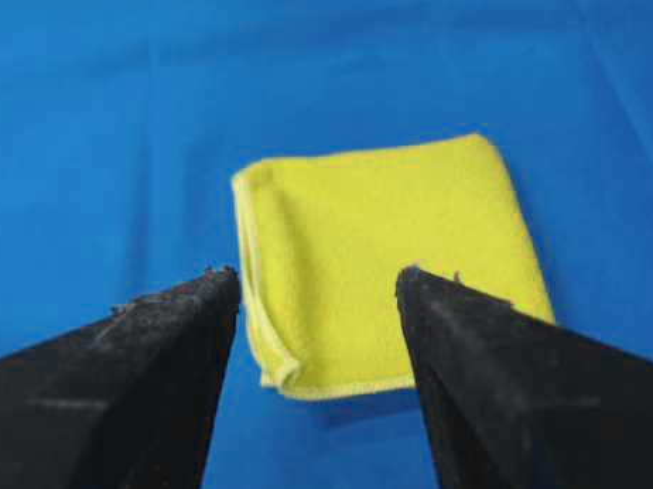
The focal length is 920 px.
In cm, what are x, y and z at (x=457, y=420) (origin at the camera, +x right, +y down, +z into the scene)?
(1.8, 2.4, 12.8)

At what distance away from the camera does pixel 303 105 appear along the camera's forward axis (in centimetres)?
55.8

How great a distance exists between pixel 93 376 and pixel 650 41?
545 millimetres

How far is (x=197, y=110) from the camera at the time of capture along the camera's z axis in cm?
56.3

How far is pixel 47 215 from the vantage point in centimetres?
51.1

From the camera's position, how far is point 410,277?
0.15m

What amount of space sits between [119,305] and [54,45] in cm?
24.4

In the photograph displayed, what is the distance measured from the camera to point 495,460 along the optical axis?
104 millimetres

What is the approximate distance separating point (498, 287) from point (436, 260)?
0.108 ft

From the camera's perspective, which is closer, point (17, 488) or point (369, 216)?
point (17, 488)

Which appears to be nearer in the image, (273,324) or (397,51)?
(273,324)

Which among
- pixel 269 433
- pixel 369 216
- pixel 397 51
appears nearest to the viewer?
pixel 269 433

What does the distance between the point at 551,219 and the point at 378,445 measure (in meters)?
0.16

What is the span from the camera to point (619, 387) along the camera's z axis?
92mm

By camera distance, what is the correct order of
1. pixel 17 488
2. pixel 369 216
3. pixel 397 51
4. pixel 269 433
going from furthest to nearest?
1. pixel 397 51
2. pixel 369 216
3. pixel 269 433
4. pixel 17 488

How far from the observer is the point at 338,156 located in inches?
19.46

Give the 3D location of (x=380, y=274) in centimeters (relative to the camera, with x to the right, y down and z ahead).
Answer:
(2.6, 1.5, 43.9)

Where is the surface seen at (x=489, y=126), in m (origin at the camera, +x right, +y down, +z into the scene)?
(0.094, -0.068, 0.529)

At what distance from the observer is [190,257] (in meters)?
0.48

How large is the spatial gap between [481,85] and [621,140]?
0.09 meters

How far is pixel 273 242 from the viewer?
1.454ft

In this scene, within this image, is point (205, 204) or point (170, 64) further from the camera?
point (170, 64)
